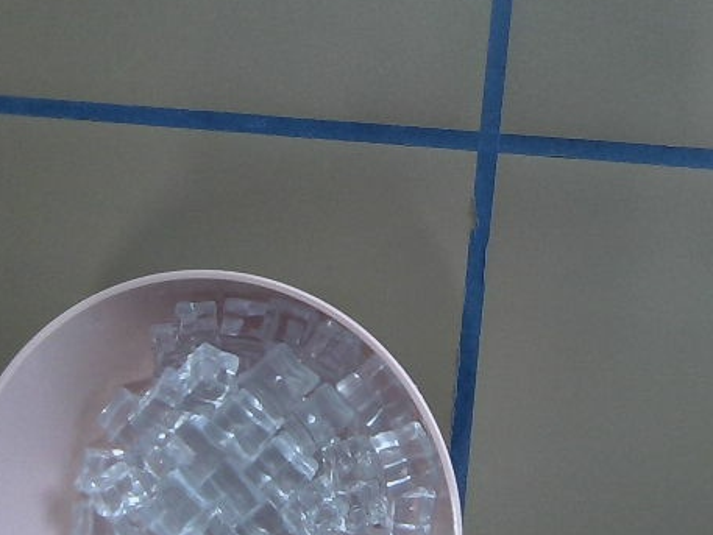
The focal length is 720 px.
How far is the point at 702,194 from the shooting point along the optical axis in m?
0.344

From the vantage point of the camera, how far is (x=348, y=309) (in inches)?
14.79

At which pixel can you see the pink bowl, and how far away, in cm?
(10, 426), 31.7 cm

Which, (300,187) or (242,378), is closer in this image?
(242,378)

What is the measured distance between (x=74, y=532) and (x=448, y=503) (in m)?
0.184

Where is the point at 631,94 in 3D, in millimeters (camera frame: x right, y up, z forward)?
(137, 87, 348)

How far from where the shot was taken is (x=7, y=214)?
404mm

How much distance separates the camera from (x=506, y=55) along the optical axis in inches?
14.07

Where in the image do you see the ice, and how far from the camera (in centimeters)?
(244, 473), 32.6 centimeters

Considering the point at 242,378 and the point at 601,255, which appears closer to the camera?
the point at 242,378

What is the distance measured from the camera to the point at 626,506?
1.170ft

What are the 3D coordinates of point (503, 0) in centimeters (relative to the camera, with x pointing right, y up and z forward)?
(7.4, 13.6, 35.6)

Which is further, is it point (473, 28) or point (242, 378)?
point (473, 28)

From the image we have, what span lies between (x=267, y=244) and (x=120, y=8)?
0.487 ft

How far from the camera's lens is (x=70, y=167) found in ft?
1.304

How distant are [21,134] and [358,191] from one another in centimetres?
18.6

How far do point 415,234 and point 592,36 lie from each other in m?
0.134

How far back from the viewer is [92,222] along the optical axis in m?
0.397

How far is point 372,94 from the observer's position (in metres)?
0.369
